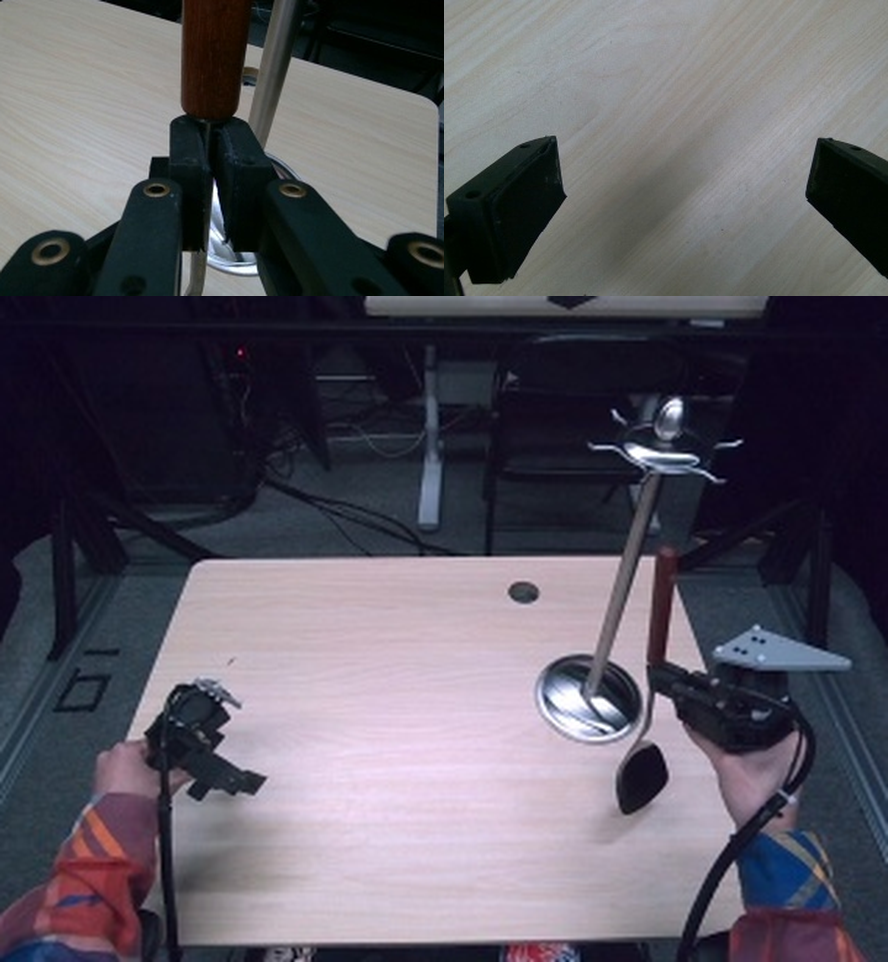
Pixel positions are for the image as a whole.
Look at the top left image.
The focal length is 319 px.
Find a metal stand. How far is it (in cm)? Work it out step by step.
Position in the image: (279, 48)
Edges: (264, 42), (292, 47)
Size in the image = √((292 - 264)² + (47 - 42)²) = 28 px
Actual size ≈ 1.7 cm
Depth = focal length · actual size / size in the image = 319 · 1.7 / 28 = 19.4 cm
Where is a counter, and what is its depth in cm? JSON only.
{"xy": [2, 114], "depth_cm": 42.5}
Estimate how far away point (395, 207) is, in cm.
32.4
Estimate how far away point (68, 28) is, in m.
0.587
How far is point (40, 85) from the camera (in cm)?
46.8
